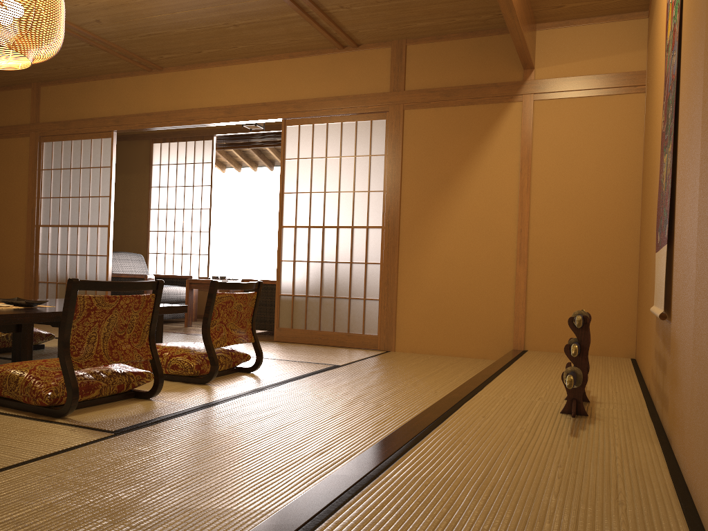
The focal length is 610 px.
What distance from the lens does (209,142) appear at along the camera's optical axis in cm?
1222

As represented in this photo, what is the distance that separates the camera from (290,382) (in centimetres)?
333

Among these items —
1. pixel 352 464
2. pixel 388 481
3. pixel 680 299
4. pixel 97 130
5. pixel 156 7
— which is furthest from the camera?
pixel 97 130

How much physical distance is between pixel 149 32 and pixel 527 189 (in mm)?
3253

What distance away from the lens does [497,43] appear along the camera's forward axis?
4631 mm

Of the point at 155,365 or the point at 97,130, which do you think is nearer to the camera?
the point at 155,365

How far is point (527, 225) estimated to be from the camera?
452 centimetres

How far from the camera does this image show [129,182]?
26.6 feet

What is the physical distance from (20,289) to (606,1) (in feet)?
20.0

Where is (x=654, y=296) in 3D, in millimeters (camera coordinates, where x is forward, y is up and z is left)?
(2691, -84, -1319)

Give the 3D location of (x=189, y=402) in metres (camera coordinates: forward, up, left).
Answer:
(2.74, -0.56, 0.73)

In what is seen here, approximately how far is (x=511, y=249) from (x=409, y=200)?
2.92 feet

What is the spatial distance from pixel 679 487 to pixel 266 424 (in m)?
1.45

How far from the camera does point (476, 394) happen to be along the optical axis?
270 cm

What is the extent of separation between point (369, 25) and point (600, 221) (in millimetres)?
2247

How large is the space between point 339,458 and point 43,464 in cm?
89

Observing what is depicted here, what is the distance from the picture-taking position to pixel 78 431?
7.21 ft

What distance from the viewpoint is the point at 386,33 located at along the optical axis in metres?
4.80

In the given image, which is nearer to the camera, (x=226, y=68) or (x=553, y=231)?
(x=553, y=231)

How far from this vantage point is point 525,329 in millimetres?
4529

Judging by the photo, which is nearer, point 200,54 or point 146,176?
point 200,54

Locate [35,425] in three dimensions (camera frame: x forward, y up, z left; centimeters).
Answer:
(226, -54, 117)

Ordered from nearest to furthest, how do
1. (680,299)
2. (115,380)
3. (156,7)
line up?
(680,299), (115,380), (156,7)
